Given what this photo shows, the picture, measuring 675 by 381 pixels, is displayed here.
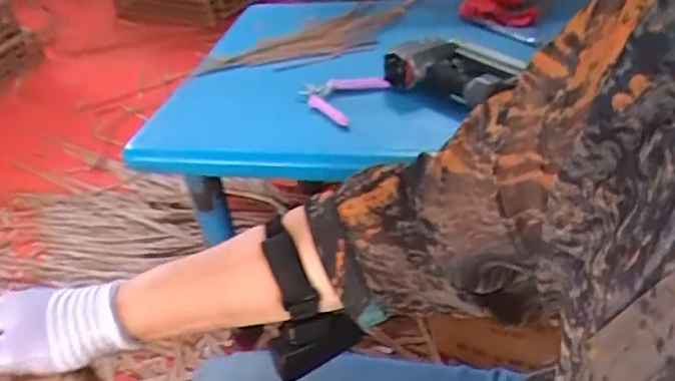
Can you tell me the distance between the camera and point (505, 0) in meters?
1.19

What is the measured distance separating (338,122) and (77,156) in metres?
1.24

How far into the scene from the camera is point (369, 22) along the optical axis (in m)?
1.11

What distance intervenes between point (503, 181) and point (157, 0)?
2.02 meters

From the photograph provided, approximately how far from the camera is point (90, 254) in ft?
4.76

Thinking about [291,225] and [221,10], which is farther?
[221,10]

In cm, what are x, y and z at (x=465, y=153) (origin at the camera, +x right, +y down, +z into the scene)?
(8.0, -2.3, 37.4)

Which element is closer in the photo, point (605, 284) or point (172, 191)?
point (605, 284)

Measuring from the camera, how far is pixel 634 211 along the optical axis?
0.26 metres

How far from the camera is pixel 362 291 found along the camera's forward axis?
423 millimetres

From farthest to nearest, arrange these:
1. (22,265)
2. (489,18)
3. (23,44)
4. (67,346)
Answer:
(23,44) > (22,265) > (489,18) > (67,346)

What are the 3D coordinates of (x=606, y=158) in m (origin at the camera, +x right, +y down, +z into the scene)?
(0.126, -0.015, 0.279)

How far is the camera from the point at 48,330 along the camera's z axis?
40.1cm

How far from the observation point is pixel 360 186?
0.43m

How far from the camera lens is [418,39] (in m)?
0.88

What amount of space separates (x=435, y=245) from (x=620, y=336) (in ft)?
0.43

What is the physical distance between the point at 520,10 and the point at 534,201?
0.86 meters

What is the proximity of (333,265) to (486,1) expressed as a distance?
0.87 metres

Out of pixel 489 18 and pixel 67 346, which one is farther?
pixel 489 18

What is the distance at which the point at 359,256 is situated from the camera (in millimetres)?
418

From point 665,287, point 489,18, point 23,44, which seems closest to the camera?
point 665,287

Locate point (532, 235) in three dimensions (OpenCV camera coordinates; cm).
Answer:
(11.5, 2.6, 35.0)

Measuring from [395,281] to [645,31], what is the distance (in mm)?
235
